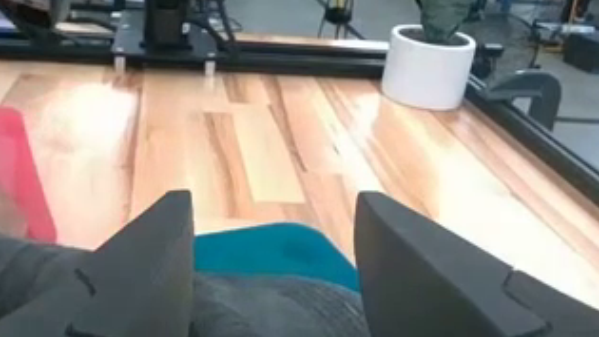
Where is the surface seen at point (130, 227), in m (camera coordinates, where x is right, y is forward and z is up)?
(-0.024, 0.087, -0.008)

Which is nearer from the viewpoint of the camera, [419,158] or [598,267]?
[598,267]

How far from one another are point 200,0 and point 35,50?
20.7 cm

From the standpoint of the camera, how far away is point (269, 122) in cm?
63.1

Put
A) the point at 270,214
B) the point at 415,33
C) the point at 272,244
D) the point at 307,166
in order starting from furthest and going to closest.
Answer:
the point at 415,33, the point at 307,166, the point at 270,214, the point at 272,244

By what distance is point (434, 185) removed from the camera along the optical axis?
1.839 feet

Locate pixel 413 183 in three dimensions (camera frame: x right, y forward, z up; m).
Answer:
(0.097, 0.558, -0.012)

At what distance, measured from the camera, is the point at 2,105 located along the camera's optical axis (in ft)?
1.871

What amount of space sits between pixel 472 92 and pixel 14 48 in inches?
21.54

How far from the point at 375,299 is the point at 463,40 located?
0.665 m

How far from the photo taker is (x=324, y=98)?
0.712 metres

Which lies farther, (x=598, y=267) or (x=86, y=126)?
(x=86, y=126)

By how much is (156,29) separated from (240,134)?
0.215 meters

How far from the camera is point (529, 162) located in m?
0.631

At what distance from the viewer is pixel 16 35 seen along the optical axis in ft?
2.305

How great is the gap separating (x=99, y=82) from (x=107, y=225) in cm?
28.0

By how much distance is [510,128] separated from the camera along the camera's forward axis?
694 mm

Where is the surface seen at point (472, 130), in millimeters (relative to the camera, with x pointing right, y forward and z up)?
(182, 686, 42)

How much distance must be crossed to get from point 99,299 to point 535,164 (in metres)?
0.614

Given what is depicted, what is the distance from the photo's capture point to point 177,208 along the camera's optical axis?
3.77 inches

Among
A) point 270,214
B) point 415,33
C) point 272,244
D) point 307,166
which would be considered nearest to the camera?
point 272,244

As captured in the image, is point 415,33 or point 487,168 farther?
point 415,33

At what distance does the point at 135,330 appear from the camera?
0.062m
